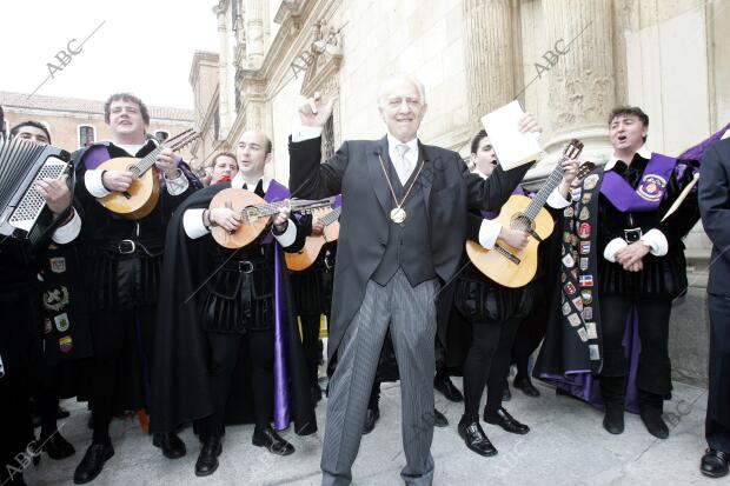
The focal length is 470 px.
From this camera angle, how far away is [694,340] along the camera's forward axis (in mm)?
3445

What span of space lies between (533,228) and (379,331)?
4.51 feet

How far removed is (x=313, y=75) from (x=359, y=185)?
30.1ft

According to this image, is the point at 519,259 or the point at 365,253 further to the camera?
the point at 519,259

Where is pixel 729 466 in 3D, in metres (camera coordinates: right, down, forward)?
(1.85, 1.14, 2.38)

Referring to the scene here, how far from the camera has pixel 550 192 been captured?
2.89m

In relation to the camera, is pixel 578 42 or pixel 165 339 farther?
pixel 578 42

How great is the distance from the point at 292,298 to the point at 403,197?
1061 millimetres

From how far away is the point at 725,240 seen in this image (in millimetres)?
2262

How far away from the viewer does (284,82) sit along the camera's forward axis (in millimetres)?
14461

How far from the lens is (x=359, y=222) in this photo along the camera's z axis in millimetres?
2088

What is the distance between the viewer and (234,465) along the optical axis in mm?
2607

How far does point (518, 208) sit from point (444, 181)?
3.30ft

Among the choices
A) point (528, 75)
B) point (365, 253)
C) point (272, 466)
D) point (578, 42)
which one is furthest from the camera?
point (528, 75)

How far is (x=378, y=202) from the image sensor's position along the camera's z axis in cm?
207

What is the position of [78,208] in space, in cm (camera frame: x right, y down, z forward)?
(-165, -20, 269)

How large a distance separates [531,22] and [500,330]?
3812mm

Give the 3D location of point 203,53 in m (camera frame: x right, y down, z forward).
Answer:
(-12.42, -14.55, 35.88)

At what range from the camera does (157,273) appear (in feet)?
9.18

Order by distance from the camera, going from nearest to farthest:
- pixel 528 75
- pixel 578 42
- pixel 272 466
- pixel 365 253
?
pixel 365 253 → pixel 272 466 → pixel 578 42 → pixel 528 75

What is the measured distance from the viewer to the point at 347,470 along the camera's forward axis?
2055mm

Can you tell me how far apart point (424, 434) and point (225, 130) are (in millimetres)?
26702

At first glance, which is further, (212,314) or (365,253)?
(212,314)
